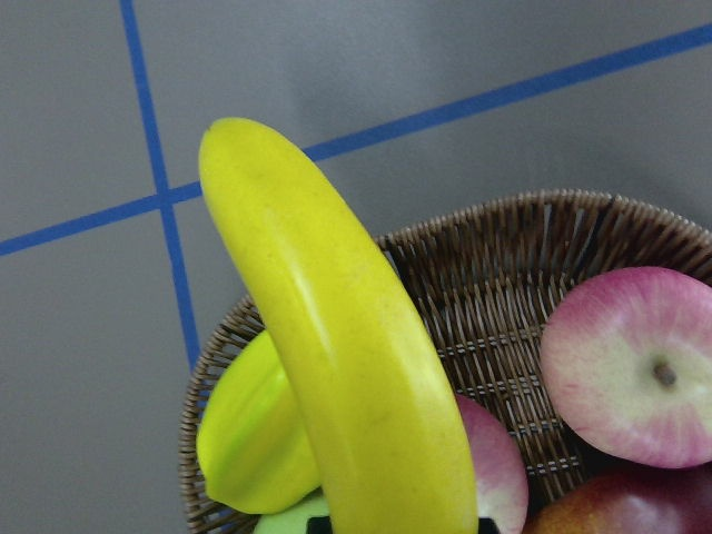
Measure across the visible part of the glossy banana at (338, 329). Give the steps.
Real size ≈ 2.9 cm
Edges: (278, 353), (410, 301)
Size in pixels = sqrt((410 - 278)^2 + (353 - 301)^2) = 142 px
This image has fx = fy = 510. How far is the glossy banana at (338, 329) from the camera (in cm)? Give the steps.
Distance = focal length * real size / size in pixels = 510 * 2.9 / 142 = 10.4 cm
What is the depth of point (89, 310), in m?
0.341
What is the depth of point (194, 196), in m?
0.325
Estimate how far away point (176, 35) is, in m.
0.329
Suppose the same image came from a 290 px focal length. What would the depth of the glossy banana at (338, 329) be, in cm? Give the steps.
Distance = focal length * real size / size in pixels = 290 * 2.9 / 142 = 5.9 cm
